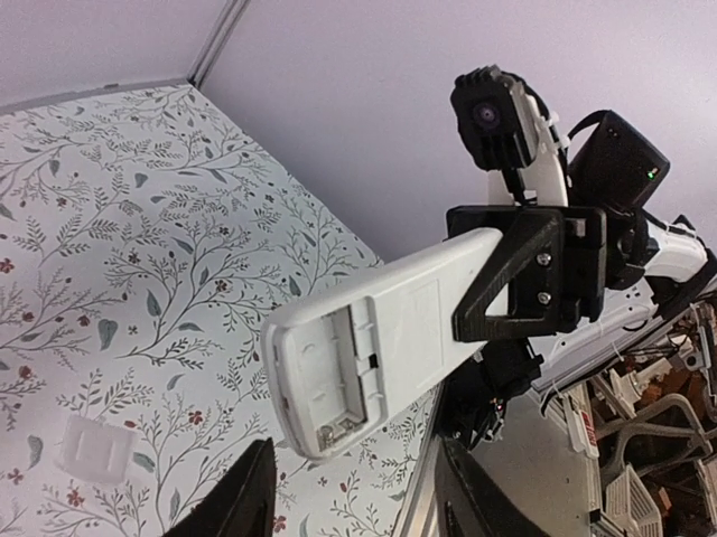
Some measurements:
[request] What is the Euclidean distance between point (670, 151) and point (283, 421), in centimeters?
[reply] 70.4 centimeters
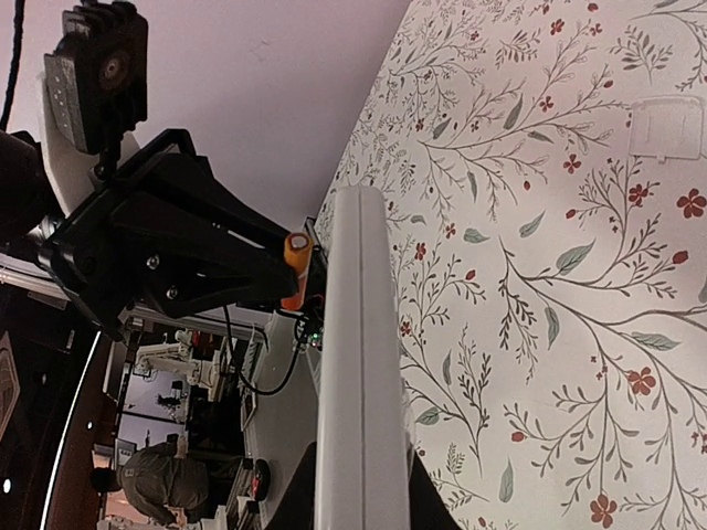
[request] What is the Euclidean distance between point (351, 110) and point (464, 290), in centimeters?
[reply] 48.5 centimeters
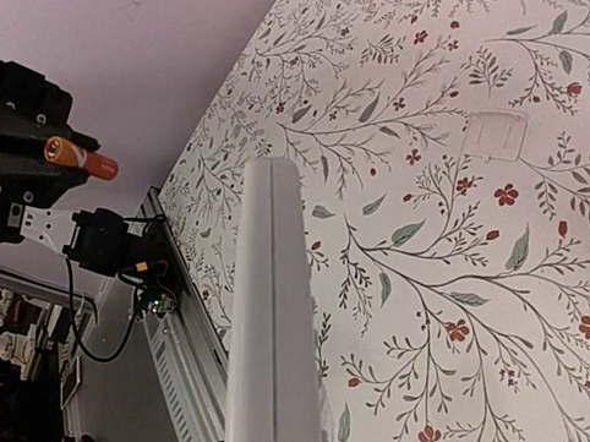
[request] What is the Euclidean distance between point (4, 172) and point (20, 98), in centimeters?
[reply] 7.3 centimeters
